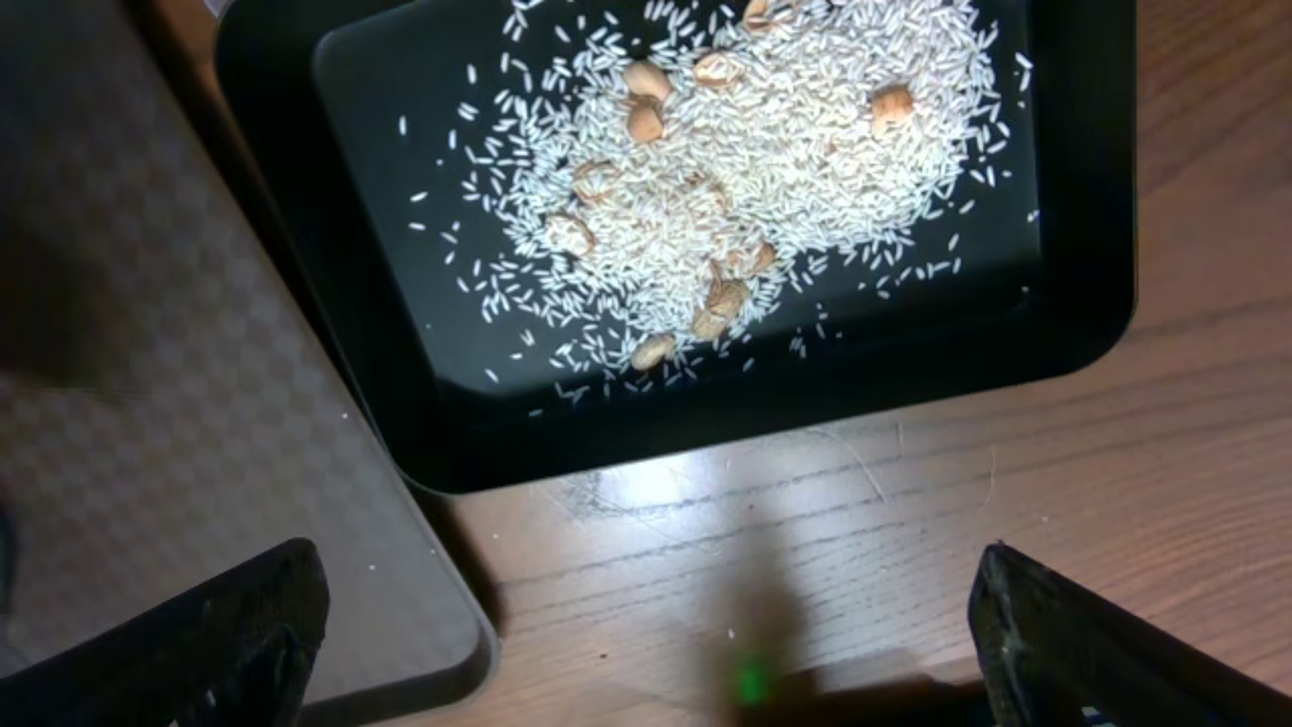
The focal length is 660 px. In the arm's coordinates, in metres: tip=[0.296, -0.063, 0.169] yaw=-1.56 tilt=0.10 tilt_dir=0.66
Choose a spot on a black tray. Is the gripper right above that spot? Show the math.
Black tray: at (334, 67)
Spot straight below the gripper: (668, 295)
Offset right in the image ≈ -0.126 m
Offset up in the image ≈ 0.083 m
Image right, in the arm's axes = (cos(yaw), sin(yaw)) = (cos(-1.56), sin(-1.56)) = (0.011, -1.000)
Image up, in the arm's axes = (-sin(yaw), cos(yaw)) = (1.000, 0.011)
Move = offset right · image right + offset up · image up = -0.126 · (0.011, -1.000) + 0.083 · (1.000, 0.011) = (0.082, 0.127) m
Goal = tip + move = (0.296, -0.063) + (0.082, 0.127) = (0.378, 0.064) m
Length of the move = √(0.082² + 0.127²) = 0.151 m
Lined up (within 0.02 m)? 0.151 ≥ 0.02, so no
